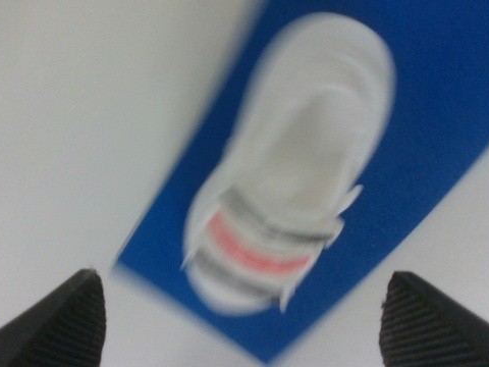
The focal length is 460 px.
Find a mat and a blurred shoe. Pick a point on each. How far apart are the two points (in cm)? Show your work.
Mat: pixel (471, 83), depth: about 16.7 cm
Blurred shoe: pixel (299, 162), depth: about 18.6 cm
Gap in the image plane: about 6.4 cm
Depth gap = 18.6 - 16.7 = 1.9 cm
Distance = sqrt(gap in the image plane^2 + depth gap^2) = sqrt(6.4^2 + 1.9^2) = 6.7 cm
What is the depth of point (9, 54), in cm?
18.9
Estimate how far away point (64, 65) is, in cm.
18.8
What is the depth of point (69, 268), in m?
0.224
